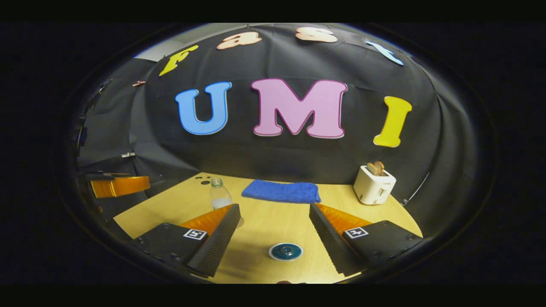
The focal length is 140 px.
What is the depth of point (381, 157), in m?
0.53
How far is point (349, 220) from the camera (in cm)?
9.4
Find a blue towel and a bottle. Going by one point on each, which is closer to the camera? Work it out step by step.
Blue towel: at (300, 192), depth ≈ 62.2 cm
Bottle: at (220, 196), depth ≈ 34.1 cm
Comparison: 34.1 < 62.2
Answer: bottle
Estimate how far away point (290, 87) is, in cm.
51.3
